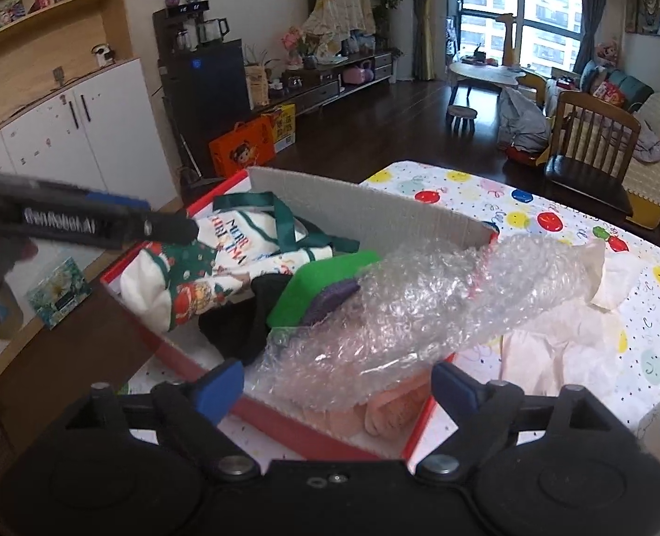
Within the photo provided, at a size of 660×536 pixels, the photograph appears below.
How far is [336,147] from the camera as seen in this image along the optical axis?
2442 millimetres

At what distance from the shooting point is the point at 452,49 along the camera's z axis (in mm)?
4000

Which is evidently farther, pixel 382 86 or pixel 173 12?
pixel 382 86

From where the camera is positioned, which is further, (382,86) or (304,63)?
(382,86)

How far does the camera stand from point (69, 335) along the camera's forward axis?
4.253 ft

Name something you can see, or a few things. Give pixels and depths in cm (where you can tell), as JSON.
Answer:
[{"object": "bubble wrap", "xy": [431, 301]}, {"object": "balloon tablecloth", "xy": [547, 222], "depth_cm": 45.1}, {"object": "black cloth", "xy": [239, 329], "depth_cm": 28.3}, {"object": "red box", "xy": [309, 437]}]

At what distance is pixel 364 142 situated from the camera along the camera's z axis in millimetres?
2485

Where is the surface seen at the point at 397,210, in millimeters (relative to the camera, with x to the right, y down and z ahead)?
(62, -54, 317)

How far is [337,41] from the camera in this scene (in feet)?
9.647

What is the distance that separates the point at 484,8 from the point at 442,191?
4.738m

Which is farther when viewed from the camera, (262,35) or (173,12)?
(262,35)

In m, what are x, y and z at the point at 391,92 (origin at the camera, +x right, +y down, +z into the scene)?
(0.675, -1.996, 3.556)

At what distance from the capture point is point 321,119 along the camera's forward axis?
9.609 feet

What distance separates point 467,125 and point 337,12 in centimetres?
171.6

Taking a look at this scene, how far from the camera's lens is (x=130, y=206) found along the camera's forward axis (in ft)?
0.489

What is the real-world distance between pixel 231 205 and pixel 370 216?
14.7 cm

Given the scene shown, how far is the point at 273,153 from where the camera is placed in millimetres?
2351

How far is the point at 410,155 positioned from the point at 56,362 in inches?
95.50
